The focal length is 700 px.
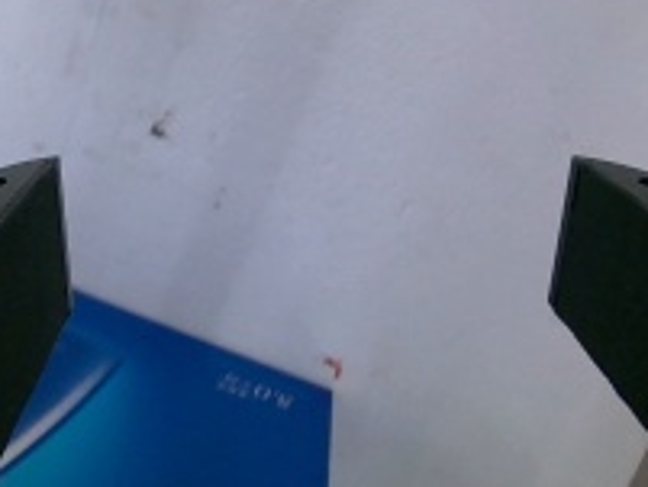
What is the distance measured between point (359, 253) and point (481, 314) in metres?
0.061

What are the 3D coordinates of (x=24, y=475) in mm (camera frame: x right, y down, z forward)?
(-88, 68, 203)

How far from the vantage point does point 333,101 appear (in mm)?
304

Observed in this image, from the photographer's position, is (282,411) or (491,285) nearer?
(282,411)

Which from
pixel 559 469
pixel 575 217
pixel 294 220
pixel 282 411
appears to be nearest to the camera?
pixel 575 217

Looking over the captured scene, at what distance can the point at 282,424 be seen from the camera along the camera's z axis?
287mm

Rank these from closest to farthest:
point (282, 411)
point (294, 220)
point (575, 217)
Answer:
point (575, 217) → point (282, 411) → point (294, 220)

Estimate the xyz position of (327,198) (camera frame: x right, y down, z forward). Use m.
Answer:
(0.001, -0.021, 0.315)

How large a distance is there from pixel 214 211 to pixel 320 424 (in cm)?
10.3

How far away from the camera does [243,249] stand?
32.2cm

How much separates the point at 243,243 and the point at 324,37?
9.9 cm

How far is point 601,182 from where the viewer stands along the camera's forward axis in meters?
0.101

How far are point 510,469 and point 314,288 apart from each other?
0.125 metres

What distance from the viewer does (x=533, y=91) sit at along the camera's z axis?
0.990ft

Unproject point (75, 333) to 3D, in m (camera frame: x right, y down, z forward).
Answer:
(-0.106, 0.038, 0.292)

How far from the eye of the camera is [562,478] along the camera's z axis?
0.344 m

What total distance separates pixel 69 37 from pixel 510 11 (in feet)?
0.630

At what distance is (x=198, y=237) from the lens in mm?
320

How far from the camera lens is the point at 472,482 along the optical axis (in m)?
0.346

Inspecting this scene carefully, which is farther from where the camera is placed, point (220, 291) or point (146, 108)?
point (220, 291)

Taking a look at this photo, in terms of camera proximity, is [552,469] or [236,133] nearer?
[236,133]

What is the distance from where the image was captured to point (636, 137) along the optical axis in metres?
0.306

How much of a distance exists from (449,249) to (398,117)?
0.208ft
